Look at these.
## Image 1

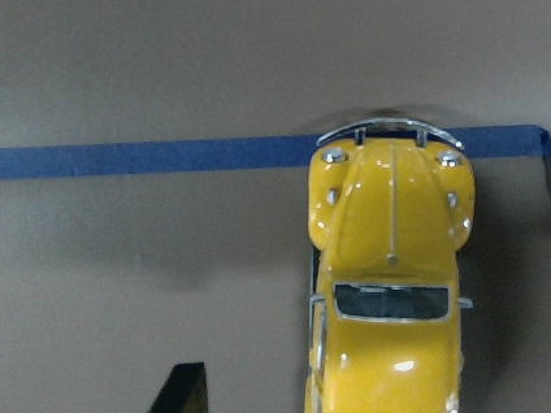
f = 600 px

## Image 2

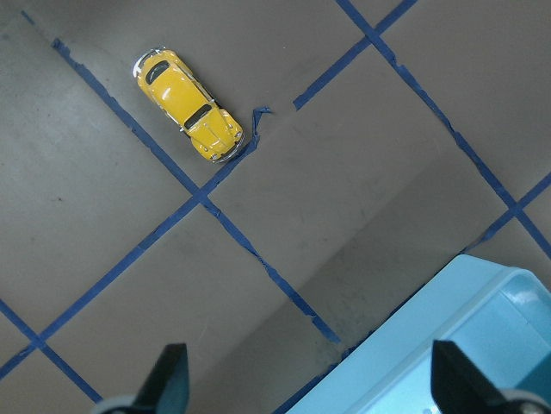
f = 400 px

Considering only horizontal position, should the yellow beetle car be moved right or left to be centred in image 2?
Right
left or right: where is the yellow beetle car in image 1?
Right
